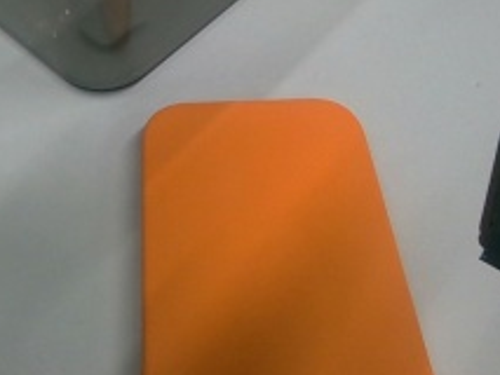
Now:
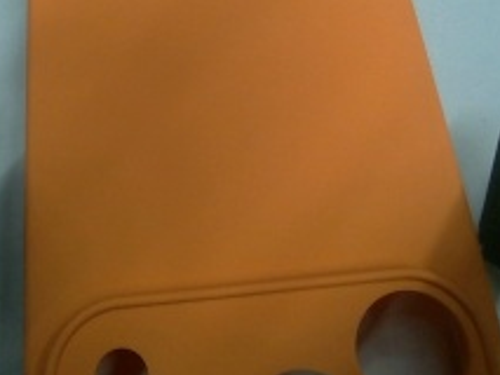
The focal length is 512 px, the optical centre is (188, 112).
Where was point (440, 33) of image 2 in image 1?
[423, 271]
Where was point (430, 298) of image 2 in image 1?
out of view
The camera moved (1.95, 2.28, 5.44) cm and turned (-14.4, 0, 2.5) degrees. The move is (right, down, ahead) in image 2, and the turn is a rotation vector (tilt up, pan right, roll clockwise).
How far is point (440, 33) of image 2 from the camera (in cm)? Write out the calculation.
In image 1: (423, 271)
Lens distortion: small
Without the rotation = (423, 271) rotated by (14.4, 0, -2.5) degrees = (417, 128)
Parallax in y = 128 - 33 = 95 px
Pixels from centre = 128 - 112 = 16 px
Depth = (focal length · move down - pixels from centre · move ahead) / parallax = (512 · 2.28 - 16 · 5.44) / 95 = (1167.36 - 87.04) / 95 = 1080.32 / 95 = 11.4 cm
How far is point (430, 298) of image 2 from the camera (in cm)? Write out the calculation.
In image 1: out of view, so can't triangulate
Estimated depth ≈ 7.7 cm
